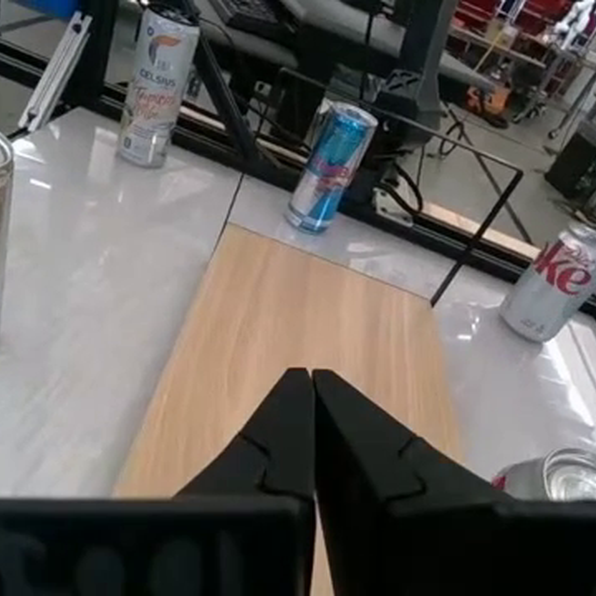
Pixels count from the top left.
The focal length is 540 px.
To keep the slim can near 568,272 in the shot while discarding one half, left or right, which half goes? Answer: left
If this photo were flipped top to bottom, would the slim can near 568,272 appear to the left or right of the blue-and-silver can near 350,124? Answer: right
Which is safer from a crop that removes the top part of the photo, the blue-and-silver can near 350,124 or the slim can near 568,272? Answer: the slim can
